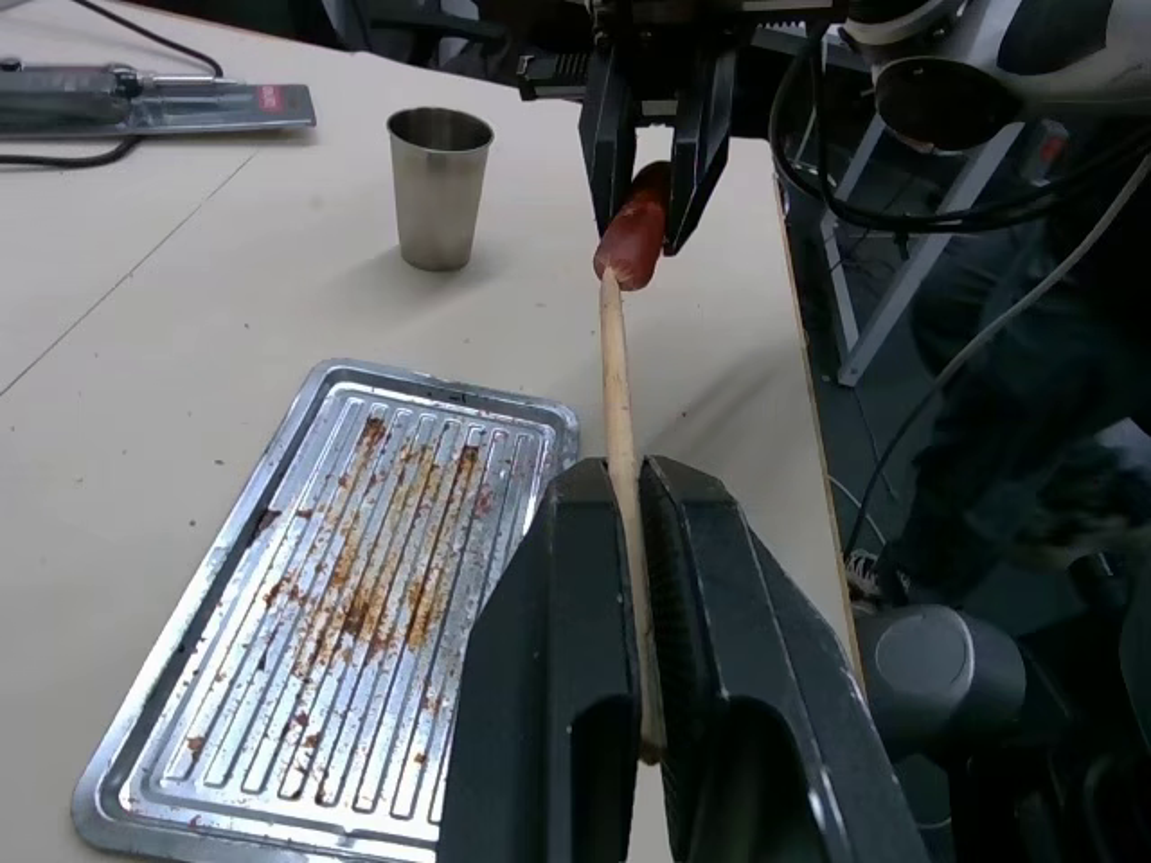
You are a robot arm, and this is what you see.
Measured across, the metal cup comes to 0.051m.
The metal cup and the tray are 0.245m apart.
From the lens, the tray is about 0.288m away.
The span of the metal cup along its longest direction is 0.098m.
